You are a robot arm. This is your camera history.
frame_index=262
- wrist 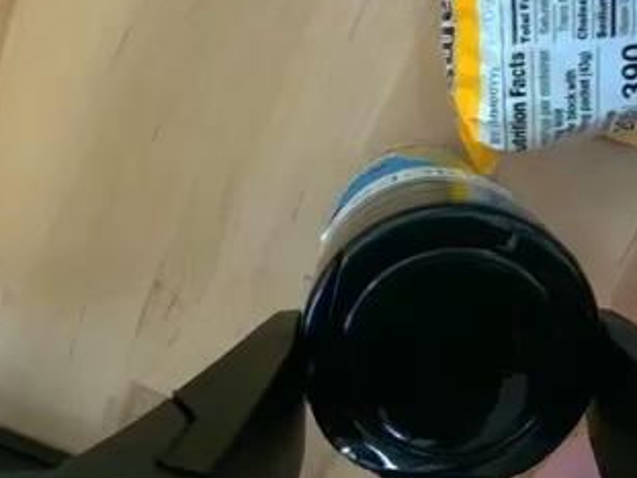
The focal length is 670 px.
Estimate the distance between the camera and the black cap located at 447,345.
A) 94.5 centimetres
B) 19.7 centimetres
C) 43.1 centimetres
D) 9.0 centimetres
D
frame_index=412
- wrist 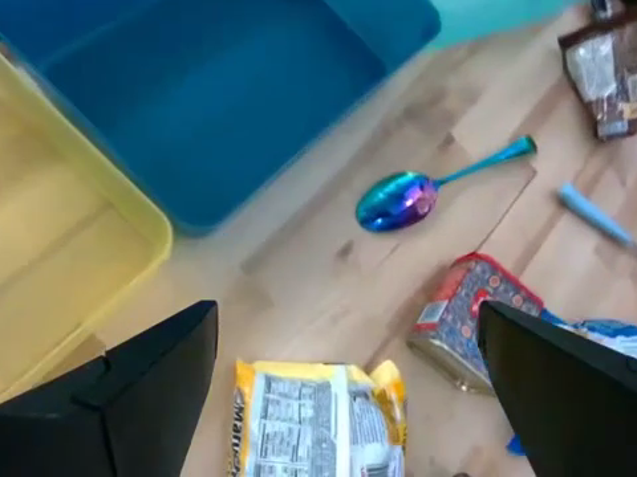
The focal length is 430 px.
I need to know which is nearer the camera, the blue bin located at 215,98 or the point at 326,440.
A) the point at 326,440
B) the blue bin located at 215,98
A
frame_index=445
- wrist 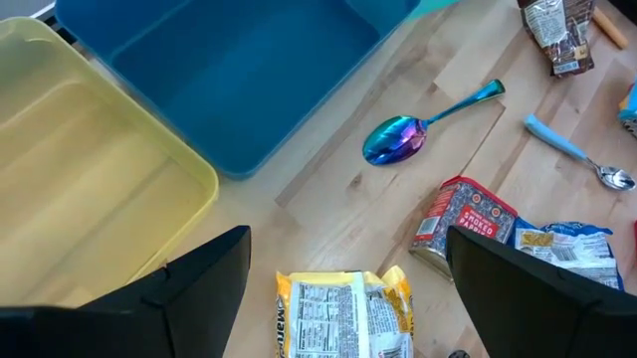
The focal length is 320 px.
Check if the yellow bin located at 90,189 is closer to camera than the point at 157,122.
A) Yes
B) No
B
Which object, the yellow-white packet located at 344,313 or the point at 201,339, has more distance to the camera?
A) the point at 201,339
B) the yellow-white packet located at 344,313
B
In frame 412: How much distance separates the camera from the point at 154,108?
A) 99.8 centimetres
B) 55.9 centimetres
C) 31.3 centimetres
C
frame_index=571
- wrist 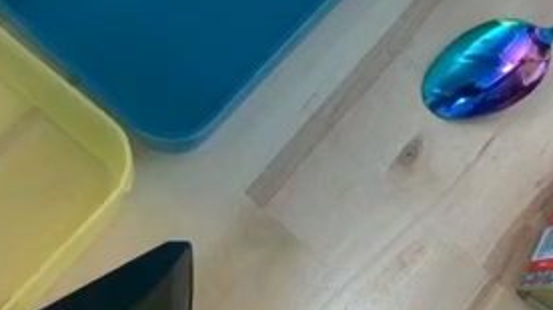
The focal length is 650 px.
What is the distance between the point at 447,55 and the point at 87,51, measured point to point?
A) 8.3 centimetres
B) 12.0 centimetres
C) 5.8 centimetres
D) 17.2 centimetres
D
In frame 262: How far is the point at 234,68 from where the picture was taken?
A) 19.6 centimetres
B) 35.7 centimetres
A
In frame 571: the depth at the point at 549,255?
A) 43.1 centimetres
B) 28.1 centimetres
B
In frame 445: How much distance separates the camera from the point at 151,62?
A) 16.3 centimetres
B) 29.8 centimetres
B
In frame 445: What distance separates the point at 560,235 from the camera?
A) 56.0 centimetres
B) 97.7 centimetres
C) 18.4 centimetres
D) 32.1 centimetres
D
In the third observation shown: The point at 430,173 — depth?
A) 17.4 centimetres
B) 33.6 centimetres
B
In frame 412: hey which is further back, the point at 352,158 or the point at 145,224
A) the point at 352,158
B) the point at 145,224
A
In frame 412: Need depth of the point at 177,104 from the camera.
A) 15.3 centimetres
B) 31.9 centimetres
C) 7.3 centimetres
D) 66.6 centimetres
B
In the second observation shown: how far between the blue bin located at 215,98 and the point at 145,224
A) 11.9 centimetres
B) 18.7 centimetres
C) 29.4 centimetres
A
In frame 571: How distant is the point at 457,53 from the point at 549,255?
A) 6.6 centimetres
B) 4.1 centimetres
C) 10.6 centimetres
C
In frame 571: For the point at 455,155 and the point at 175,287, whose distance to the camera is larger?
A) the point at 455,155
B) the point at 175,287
A
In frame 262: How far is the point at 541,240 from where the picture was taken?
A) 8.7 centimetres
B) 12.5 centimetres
A
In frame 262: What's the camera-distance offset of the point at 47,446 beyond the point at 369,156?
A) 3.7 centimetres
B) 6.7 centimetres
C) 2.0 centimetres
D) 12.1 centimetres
A
